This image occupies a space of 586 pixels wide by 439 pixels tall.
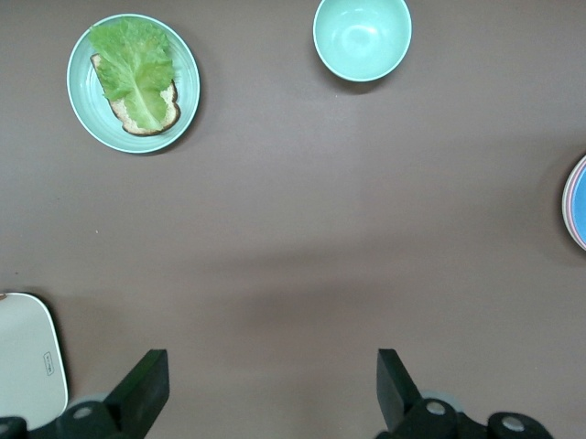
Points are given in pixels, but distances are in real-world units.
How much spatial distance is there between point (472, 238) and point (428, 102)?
228 millimetres

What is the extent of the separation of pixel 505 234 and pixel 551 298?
0.450ft

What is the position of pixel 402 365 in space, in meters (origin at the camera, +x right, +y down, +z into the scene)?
(0.040, 0.054, 0.133)

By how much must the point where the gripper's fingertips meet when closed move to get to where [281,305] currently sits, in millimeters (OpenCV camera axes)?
(-14, 76, 430)

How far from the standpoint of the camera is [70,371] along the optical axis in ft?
2.037

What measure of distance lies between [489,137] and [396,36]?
212 mm

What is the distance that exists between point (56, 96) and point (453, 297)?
2.356 ft

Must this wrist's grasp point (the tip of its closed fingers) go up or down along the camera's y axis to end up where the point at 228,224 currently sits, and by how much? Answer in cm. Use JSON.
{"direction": "up", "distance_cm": 6.0}

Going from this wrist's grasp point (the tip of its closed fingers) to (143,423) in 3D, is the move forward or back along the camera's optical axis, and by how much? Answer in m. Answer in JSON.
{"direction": "back", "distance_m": 0.038}

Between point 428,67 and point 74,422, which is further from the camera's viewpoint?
point 428,67

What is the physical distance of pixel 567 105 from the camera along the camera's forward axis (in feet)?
1.775

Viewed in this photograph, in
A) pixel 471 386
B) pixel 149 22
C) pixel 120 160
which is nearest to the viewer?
pixel 149 22

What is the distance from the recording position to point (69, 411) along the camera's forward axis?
0.104m

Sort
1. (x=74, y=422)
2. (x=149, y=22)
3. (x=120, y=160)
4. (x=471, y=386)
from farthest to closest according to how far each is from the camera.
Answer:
(x=471, y=386)
(x=120, y=160)
(x=149, y=22)
(x=74, y=422)

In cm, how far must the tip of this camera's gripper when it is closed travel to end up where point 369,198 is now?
43.4

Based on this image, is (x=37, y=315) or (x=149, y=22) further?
(x=37, y=315)

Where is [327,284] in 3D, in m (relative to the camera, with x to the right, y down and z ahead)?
(0.052, 0.102, 0.587)

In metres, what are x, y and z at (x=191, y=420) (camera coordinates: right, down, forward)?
(-0.186, 0.352, 0.629)

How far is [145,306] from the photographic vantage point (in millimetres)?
600

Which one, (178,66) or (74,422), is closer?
(74,422)

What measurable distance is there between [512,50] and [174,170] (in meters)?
0.552

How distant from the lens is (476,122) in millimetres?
547

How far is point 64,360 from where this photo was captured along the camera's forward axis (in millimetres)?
618

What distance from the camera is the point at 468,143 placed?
21.72 inches

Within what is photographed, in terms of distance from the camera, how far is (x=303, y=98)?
0.547m

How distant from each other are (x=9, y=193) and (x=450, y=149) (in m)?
0.715

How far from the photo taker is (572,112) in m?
0.542
